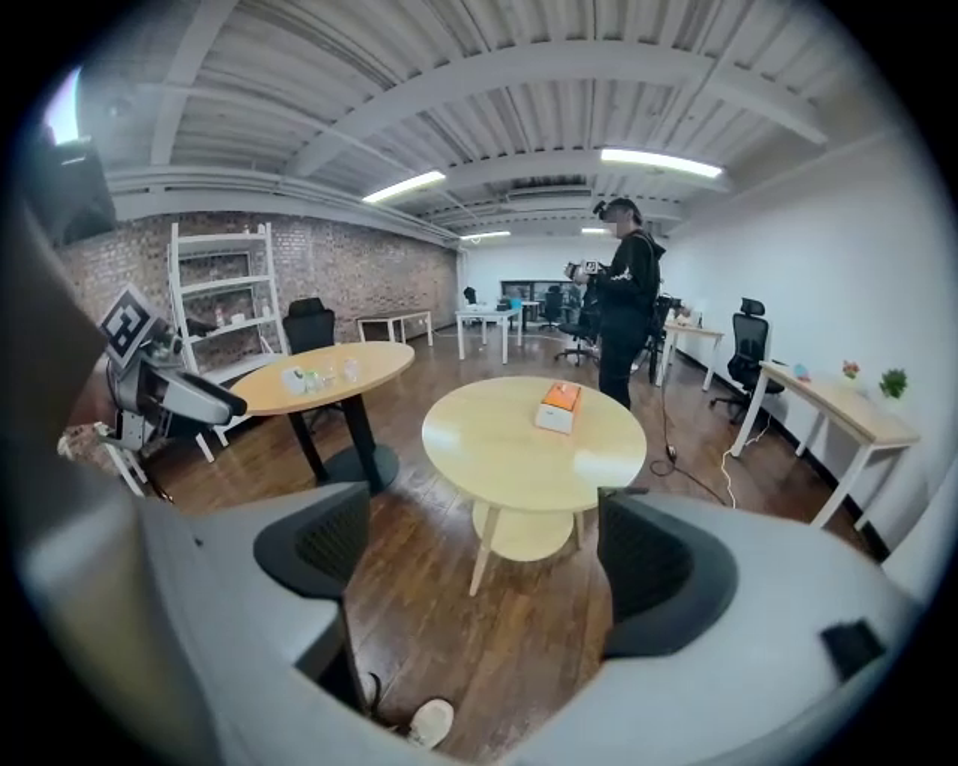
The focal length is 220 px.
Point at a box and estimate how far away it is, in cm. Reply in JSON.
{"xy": [557, 410], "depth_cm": 50.8}
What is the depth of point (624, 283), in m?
0.924
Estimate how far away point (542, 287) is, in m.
5.650
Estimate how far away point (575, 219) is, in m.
4.560
